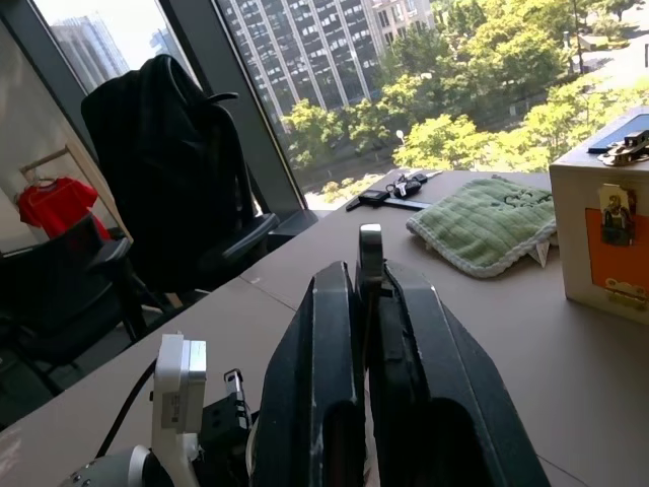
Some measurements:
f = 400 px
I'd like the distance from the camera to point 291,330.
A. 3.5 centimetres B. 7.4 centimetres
B
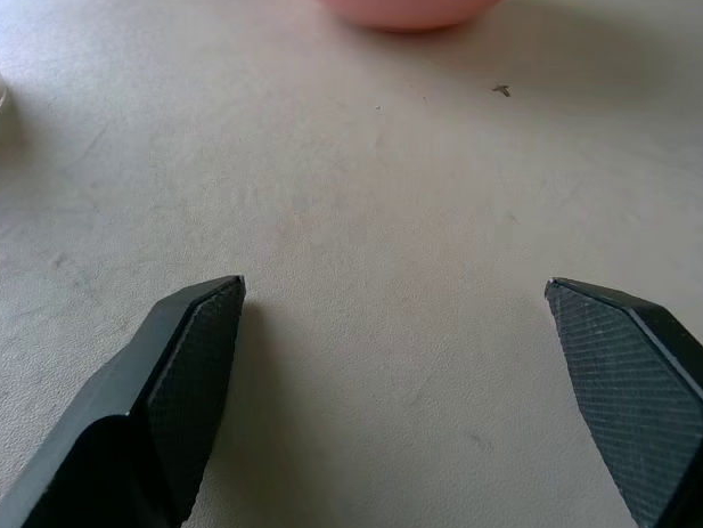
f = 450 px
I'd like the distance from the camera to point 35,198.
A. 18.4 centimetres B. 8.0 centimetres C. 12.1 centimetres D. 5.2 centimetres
C
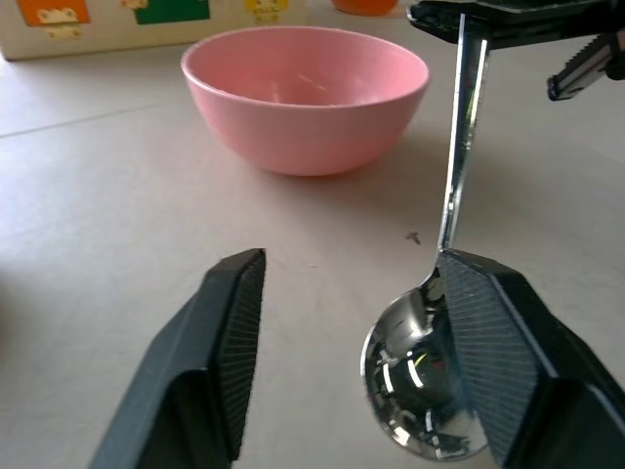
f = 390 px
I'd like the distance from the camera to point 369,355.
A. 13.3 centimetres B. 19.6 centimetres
A
